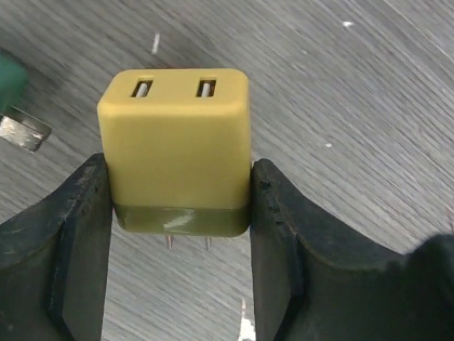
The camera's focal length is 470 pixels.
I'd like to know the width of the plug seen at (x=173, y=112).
around 0.039 m
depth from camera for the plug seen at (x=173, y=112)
around 0.118 m
